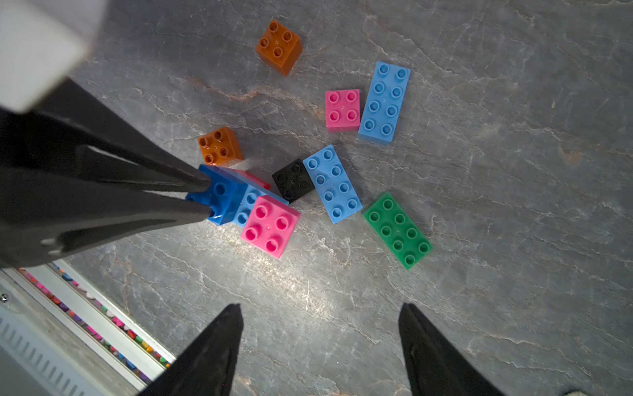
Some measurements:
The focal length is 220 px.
In this image, the depth of the orange brick @ column 280, row 48 is roughly 20.6 cm.
To fit around the pink square @ column 271, row 221, the fingers should spread 3.1 cm.
The depth of the light blue brick @ column 387, row 88 is 20.4 cm.
In camera coordinates, the pink square @ column 271, row 221 has a depth of 15.5 cm.
The light blue brick @ column 387, row 88 measures 3.1 cm across.
